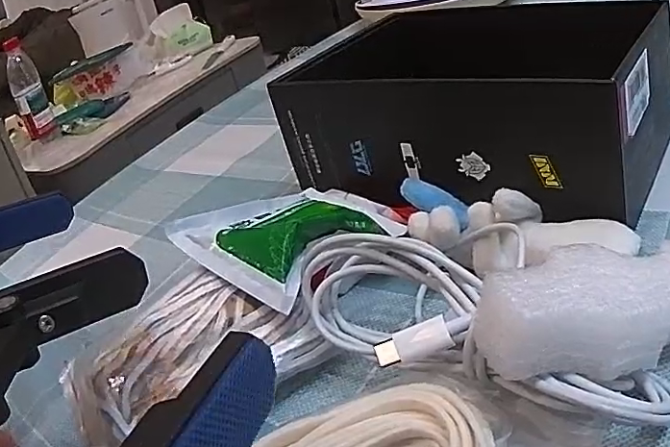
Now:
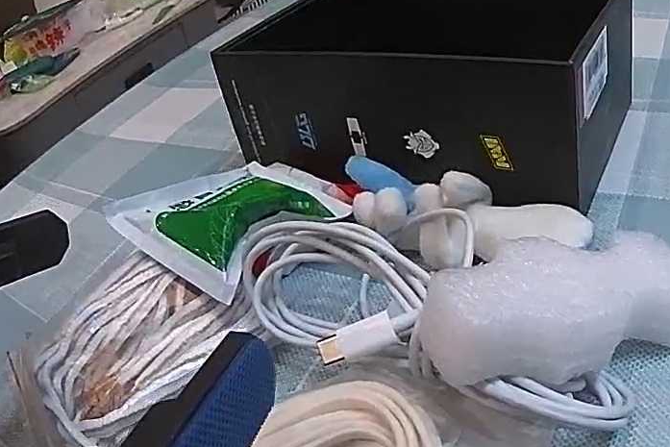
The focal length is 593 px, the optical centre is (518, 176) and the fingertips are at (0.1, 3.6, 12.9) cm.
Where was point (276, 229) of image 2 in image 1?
[334, 243]
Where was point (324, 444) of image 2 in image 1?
[379, 443]
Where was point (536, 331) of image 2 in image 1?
[587, 325]
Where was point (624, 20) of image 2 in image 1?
[664, 46]
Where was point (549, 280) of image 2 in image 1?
[600, 279]
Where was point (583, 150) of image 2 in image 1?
[628, 167]
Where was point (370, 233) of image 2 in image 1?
[425, 245]
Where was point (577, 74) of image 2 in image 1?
[619, 92]
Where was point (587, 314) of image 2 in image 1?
[637, 309]
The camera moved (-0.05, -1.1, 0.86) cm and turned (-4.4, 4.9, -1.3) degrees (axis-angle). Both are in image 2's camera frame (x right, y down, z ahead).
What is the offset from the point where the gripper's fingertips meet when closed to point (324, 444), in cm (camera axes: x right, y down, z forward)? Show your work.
Match in image 1: (379, 443)
Lens distortion: too large to triangulate
Depth ≈ 14.0 cm
Right of the camera ≈ -5.2 cm
Down from the camera ≈ 7.1 cm
From the fingertips = (right, down, depth) − fingertips = (-5.2, 7.1, 14.0) − (0.1, 3.6, 12.9) = (-5.3, 3.5, 1.1) cm
Would the fingertips close on that exact spot? no
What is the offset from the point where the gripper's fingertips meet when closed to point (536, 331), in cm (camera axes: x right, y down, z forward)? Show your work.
Match in image 1: (587, 325)
Lens distortion: small
With the camera's turn undone = (587, 325) rotated by (4.4, -4.9, 1.3) degrees = (532, 278)
Disparity in y = 278 − 331 = -53 px
Pixels from centre = 278 − 176 = 102 px
Depth = (focal length × move down − pixels from centre × move ahead) ÷ disparity = (593 × (-1.1) − 102 × 0.86) ÷ (-53) = (-652.3 − 87.72) ÷ (-53) = -740.02 ÷ (-53) = 14.0 cm
Right of the camera = (x − centre x) × depth ÷ focal length = (536 − 518) × 14.0 ÷ 593 = 0.4 cm
Down from the camera = (y − centre y) × depth ÷ focal length = (331 − 176) × 14.0 ÷ 593 = 3.7 cm
From the fingertips = (right, down, depth) − fingertips = (0.4, 3.7, 14.0) − (0.1, 3.6, 12.9) = (0.3, 0.1, 1.1) cm
Would the fingertips close on that exact spot? maybe
